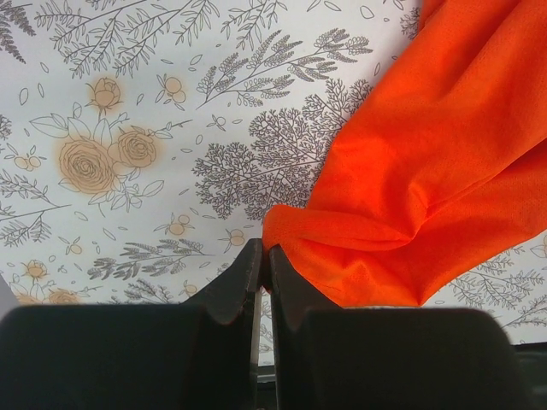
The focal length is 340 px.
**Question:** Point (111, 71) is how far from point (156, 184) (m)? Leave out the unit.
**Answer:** 0.079

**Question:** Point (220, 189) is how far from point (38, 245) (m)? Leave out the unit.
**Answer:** 0.164

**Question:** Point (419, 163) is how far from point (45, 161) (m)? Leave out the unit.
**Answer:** 0.256

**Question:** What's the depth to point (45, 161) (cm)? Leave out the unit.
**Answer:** 23.8

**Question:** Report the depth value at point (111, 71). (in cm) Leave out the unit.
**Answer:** 20.8

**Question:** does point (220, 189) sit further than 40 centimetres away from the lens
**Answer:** no

